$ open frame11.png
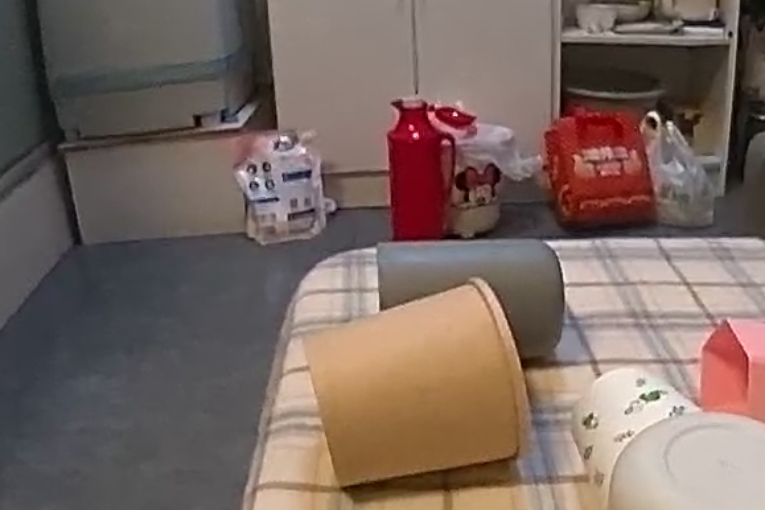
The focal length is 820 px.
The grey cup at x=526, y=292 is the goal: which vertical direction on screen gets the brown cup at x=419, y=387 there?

up

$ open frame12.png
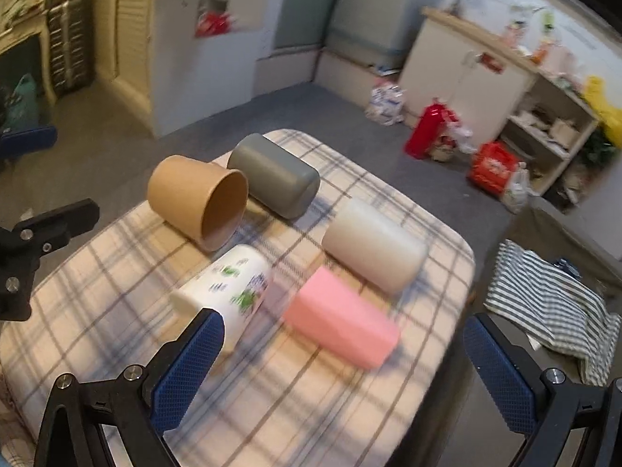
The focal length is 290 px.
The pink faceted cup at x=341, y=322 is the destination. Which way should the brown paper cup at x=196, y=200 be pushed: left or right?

right

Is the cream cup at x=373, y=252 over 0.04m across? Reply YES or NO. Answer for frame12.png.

YES

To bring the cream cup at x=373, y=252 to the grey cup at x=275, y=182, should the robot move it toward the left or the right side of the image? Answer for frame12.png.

left

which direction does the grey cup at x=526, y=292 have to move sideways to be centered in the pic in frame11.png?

left

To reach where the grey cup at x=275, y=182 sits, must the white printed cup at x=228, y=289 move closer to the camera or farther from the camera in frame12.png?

farther

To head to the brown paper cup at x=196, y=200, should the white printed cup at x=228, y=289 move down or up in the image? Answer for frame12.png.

up

